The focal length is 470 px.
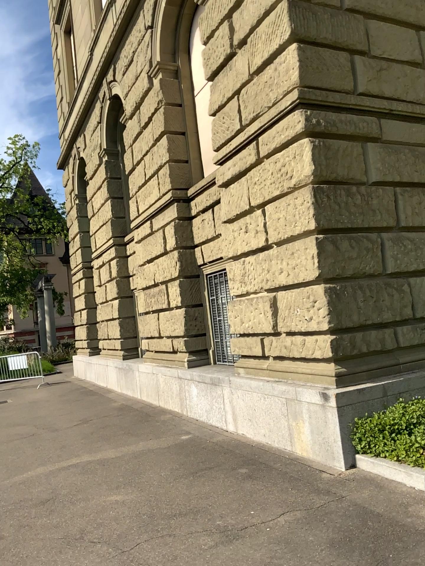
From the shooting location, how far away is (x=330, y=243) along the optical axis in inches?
189

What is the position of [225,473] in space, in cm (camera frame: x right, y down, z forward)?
(14, 189, 452)

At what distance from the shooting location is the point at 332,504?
11.9 ft

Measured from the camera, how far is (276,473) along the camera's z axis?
440 centimetres

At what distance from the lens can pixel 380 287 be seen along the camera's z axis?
4863 millimetres

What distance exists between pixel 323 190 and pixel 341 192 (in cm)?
22

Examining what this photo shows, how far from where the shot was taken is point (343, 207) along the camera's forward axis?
4883 mm

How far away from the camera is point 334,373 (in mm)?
4676

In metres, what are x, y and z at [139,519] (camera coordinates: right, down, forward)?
(-0.57, 1.92, 3.71)

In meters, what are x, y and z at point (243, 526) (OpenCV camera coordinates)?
(0.23, 1.83, 3.44)

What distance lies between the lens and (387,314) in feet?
15.8

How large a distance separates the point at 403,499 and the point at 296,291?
2.09m

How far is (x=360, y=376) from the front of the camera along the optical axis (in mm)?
4668

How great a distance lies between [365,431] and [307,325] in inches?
44.0

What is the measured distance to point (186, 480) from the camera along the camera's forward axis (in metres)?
4.43
